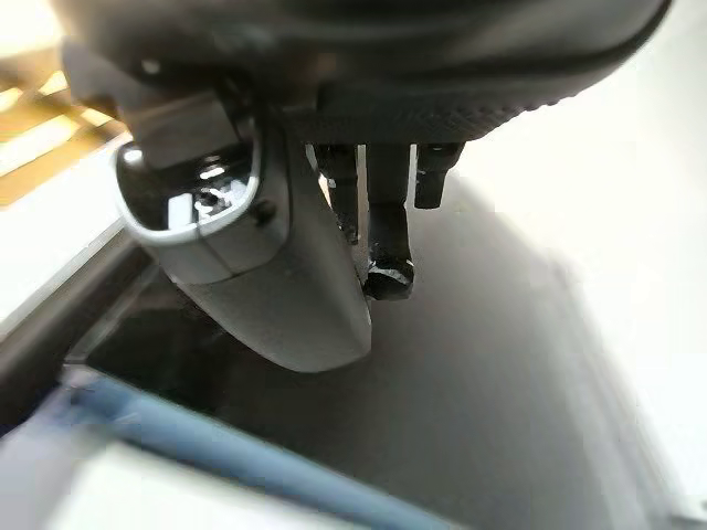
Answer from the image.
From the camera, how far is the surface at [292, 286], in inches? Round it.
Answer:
3
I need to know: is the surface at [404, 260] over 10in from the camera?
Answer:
No.
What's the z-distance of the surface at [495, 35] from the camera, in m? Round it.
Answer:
0.04
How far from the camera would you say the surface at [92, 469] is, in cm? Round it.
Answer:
16
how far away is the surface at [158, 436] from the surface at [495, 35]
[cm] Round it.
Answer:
15
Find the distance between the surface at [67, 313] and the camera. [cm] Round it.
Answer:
17
